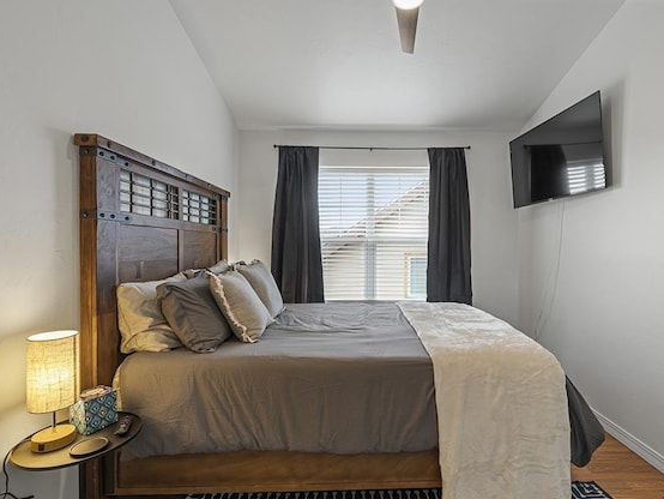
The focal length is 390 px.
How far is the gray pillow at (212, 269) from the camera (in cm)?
257.0
